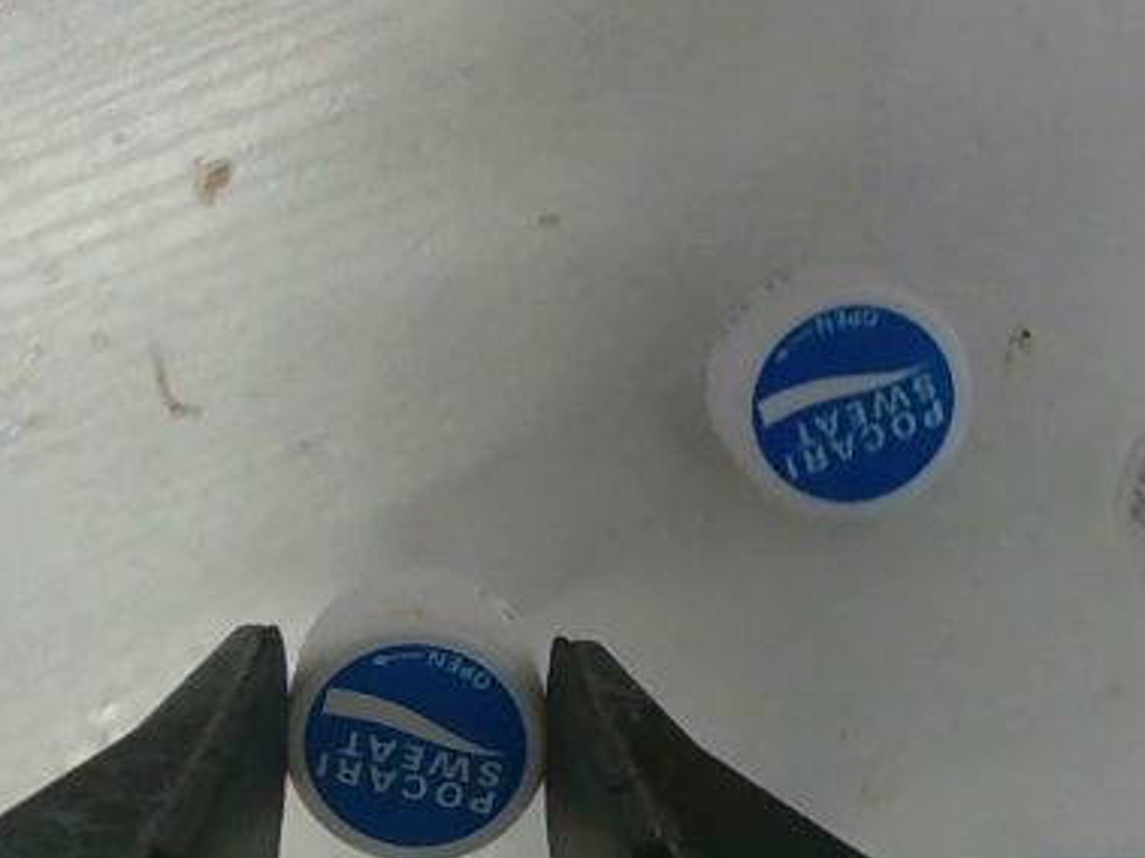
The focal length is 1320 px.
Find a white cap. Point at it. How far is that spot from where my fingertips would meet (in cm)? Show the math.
Where the fingertips would meet: at (413, 657), depth ≈ 14.9 cm
White cap: at (838, 364), depth ≈ 15.7 cm
Forward = object depth - fingertip depth = 15.7 - 14.9 = 0.8 cm
Right of the fingertips ≈ 5.1 cm
Down from the fingertips ≈ -3.4 cm
Straight-line distance = √(forward² + right² + down²) = √(0.8² + 5.1² + (-3.4)²) = 6.2 cm
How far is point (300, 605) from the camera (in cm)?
18.3
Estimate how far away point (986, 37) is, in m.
0.160
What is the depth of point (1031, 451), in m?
0.174
